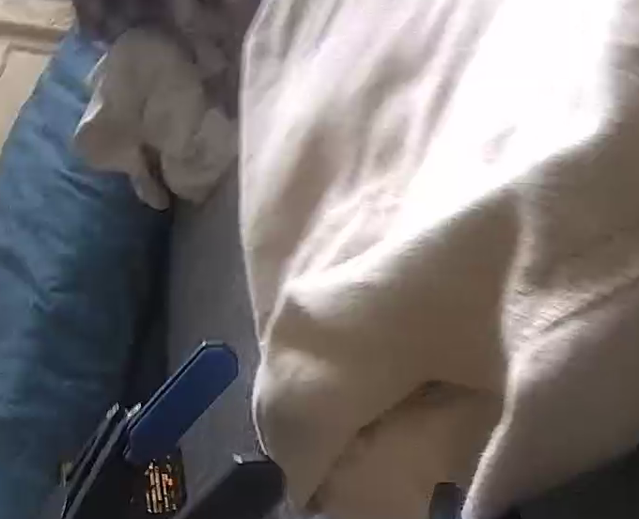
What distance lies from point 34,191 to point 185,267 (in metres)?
0.303

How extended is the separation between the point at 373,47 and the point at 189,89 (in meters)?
0.445

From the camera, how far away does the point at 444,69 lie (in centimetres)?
19.8

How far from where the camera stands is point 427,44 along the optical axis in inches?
8.25

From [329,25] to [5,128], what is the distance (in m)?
1.444

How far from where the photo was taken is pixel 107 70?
0.720 meters

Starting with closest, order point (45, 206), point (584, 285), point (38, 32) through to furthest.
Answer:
point (584, 285)
point (45, 206)
point (38, 32)

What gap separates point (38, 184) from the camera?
0.905 m

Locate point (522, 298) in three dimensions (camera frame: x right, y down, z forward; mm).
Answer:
(30, 6, 102)

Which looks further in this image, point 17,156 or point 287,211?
point 17,156

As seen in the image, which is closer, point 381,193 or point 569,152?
point 569,152

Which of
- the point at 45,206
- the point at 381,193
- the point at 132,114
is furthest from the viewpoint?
the point at 45,206

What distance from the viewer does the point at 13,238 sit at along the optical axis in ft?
2.913

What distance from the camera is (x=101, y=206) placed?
33.62 inches

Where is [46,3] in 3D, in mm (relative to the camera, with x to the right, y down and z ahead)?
(-728, -659, 1635)

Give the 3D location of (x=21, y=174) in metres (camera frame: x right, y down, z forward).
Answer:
(-0.435, -0.128, 0.947)

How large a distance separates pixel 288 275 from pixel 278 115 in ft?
0.243

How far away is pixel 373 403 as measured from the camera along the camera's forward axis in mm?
154

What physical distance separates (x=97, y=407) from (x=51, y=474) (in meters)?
0.097

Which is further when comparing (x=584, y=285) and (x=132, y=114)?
(x=132, y=114)

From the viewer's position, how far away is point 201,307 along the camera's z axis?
0.662 metres

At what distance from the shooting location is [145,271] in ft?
2.827

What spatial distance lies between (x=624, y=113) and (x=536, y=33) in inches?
2.24
